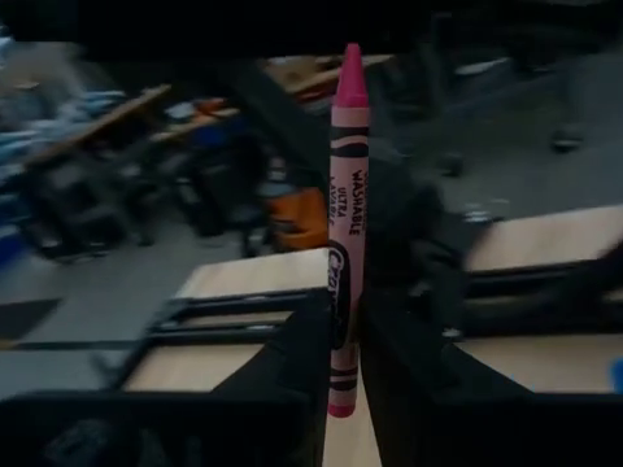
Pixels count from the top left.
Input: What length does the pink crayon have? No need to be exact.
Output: 9 centimeters.
